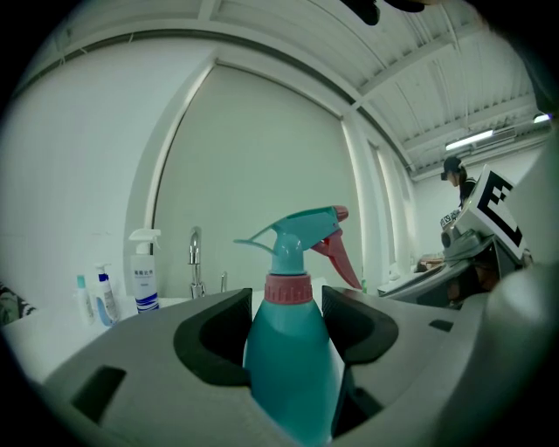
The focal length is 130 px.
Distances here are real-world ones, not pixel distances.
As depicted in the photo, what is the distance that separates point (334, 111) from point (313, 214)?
1.994 metres

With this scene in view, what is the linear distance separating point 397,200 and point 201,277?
251.7 centimetres

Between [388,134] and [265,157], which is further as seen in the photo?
[388,134]

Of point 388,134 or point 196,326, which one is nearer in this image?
point 196,326

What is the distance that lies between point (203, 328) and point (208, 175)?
2.321ft

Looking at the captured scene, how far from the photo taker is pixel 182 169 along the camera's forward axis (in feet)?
1.760

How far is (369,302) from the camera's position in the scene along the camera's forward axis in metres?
0.067

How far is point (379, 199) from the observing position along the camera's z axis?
1.136 m

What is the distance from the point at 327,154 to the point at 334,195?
40.8cm

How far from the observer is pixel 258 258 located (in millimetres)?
667

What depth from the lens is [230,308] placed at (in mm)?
71

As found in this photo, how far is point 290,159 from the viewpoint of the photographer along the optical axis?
0.869 meters

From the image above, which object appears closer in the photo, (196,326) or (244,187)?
(196,326)

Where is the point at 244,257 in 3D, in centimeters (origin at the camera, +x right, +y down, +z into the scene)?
(-18.9, 17.0, 63.4)

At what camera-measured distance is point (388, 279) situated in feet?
3.386

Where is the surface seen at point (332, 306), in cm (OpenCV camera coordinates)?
(3.8, 6.4, 8.7)

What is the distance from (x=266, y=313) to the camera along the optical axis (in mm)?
83
